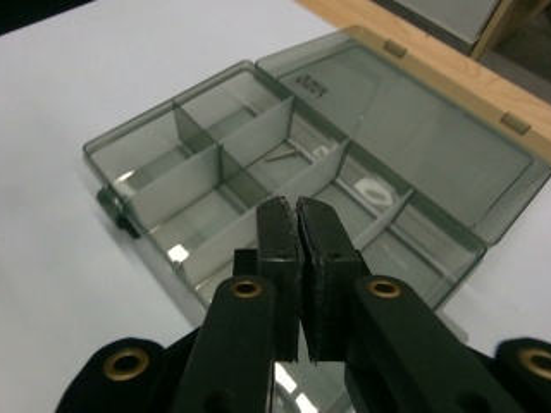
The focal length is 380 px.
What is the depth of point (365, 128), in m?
0.285
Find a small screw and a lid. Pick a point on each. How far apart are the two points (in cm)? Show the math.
Small screw: pixel (288, 152), depth ~ 27.3 cm
Lid: pixel (462, 148), depth ~ 27.9 cm
Offset across the image ~ 13.1 cm
Depth offset = 27.9 - 27.3 = 0.6 cm
Total distance = sqrt(offset across the image**2 + depth offset**2) = sqrt(13.1**2 + 0.6**2) = 13.1 cm
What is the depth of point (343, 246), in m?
0.081
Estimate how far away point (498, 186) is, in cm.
26.1
